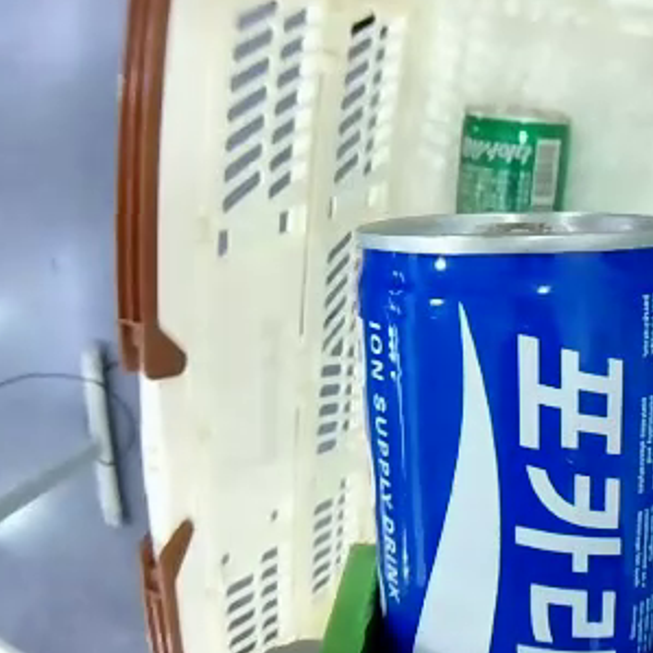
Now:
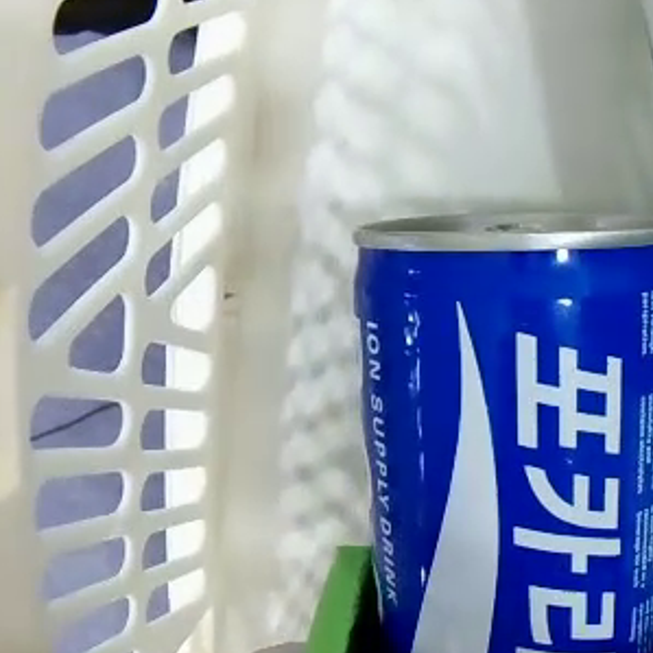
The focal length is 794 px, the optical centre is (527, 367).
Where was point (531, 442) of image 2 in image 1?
moved
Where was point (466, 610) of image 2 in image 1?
moved
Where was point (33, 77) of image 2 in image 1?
[320, 294]
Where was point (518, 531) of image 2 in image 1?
moved
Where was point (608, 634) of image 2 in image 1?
moved
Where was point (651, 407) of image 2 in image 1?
on the gripper
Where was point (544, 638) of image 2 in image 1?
moved
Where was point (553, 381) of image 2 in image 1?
moved
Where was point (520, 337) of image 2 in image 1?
moved
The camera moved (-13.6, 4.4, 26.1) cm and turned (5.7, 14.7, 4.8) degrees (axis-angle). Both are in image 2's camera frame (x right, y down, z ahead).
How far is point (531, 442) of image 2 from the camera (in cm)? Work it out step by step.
Same point in image 1: it moved, so can't triangulate
Depth by eye ≈ 10.5 cm
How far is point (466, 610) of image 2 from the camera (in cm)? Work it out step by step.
Same point in image 1: it moved, so can't triangulate
Depth by eye ≈ 11.2 cm
